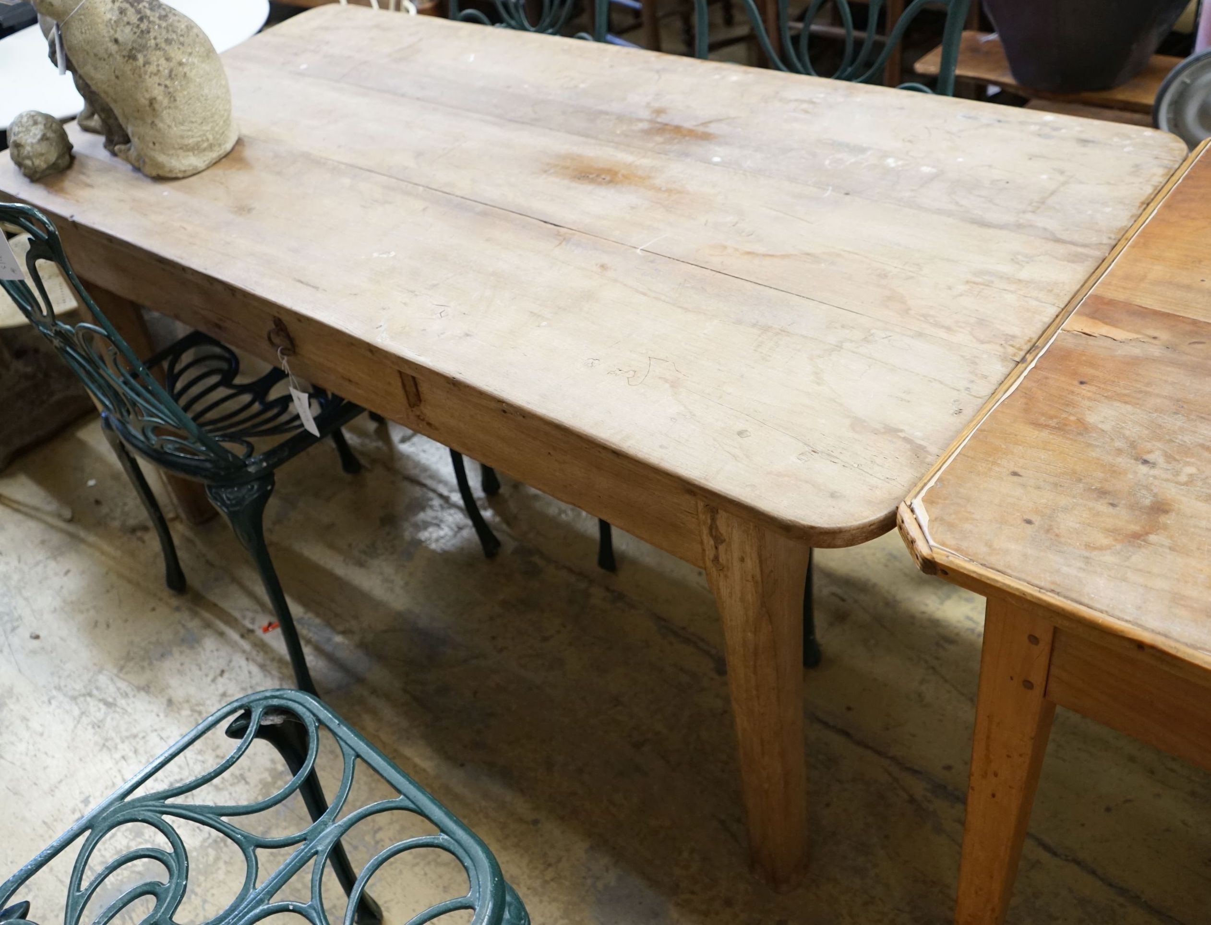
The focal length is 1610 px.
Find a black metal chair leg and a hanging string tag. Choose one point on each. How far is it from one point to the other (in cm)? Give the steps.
Black metal chair leg: pixel (252, 539), depth ≈ 277.9 cm
Hanging string tag: pixel (299, 397), depth ≈ 260.7 cm
Difference across the image ≈ 26.4 cm
Depth difference = 277.9 − 260.7 = 17.2 cm
Straight-line distance = √(difference across the image² + depth difference²) = √(26.4² + 17.2²) = 31.5 cm
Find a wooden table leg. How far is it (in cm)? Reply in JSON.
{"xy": [764, 679], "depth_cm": 228.8}
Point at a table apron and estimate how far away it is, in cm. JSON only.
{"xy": [406, 396], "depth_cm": 238.5}
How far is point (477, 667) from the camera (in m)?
3.062
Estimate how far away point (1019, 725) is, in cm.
202.5
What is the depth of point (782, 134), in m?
2.601
